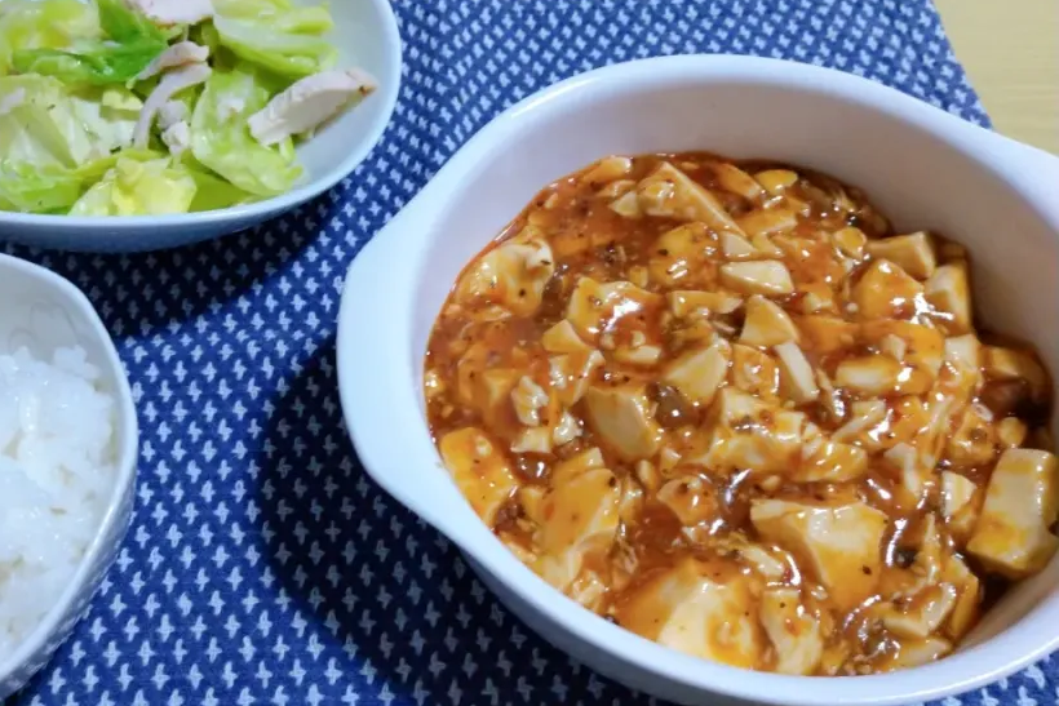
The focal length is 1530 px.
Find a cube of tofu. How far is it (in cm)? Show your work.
Pixel: (699, 613)
Edges: (630, 595), (761, 631)
Size in pixels = sqrt((761 - 630)^2 + (631 - 595)^2) = 136 px
True size: about 2.9 cm
Distance = focal length * true size / size in pixels = 1530 * 2.9 / 136 = 32.6 cm
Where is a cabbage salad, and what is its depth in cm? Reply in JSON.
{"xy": [146, 88], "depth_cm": 46.1}
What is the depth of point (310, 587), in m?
0.378
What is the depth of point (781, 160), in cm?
40.3
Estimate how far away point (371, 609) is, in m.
0.373
